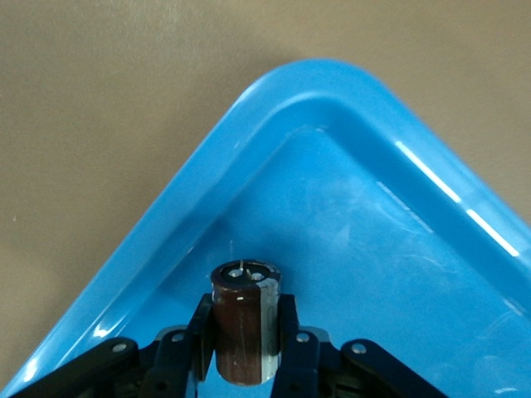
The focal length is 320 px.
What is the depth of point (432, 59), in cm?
13.8
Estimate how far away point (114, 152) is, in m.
0.154
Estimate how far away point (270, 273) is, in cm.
14.2
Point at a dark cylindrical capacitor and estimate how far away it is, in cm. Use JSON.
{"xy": [246, 290], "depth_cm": 12.6}
